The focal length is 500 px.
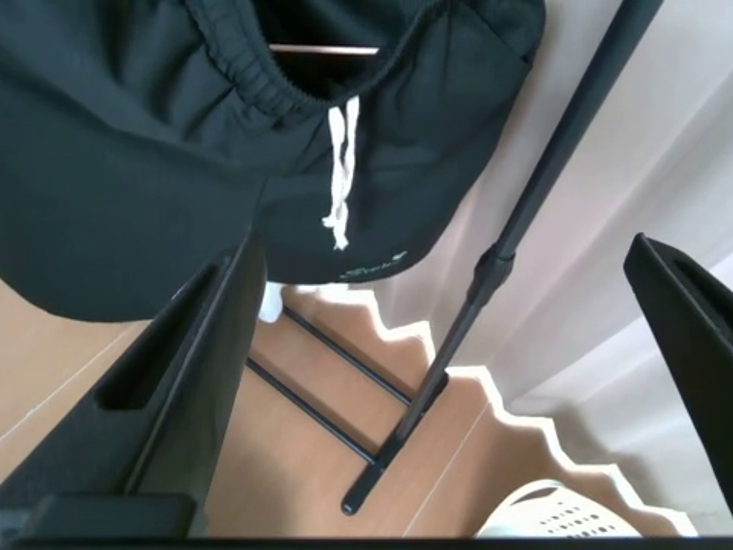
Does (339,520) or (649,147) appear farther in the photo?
(339,520)

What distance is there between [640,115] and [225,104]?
0.457 metres

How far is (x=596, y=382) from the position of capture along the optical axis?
0.933m

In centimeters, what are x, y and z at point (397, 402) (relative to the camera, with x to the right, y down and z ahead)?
(7.8, 31.2, 121.1)

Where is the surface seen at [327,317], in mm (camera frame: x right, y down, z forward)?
(-100, 110, 1315)

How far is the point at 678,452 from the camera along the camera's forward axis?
0.885m

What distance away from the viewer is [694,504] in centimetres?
100.3

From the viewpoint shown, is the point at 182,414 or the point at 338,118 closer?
the point at 182,414

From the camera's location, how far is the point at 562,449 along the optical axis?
117.2 centimetres

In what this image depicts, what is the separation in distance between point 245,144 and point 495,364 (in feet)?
3.194

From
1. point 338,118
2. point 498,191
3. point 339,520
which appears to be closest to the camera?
point 338,118

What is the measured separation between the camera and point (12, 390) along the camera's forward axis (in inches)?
45.54

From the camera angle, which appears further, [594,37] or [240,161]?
[594,37]

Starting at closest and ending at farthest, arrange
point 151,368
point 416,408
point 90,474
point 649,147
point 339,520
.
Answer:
point 90,474, point 151,368, point 649,147, point 416,408, point 339,520

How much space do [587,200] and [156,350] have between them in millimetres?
675

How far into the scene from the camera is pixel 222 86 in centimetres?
33.3

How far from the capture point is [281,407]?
1186 mm

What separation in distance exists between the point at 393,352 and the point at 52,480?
1223 mm

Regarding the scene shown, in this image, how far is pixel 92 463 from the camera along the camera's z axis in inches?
3.19

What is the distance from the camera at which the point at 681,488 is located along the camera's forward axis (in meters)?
0.978

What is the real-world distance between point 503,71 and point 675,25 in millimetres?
180

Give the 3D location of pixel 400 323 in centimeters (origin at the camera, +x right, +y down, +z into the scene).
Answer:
(9.0, 12.2, 126.5)

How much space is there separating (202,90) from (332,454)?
0.966 metres
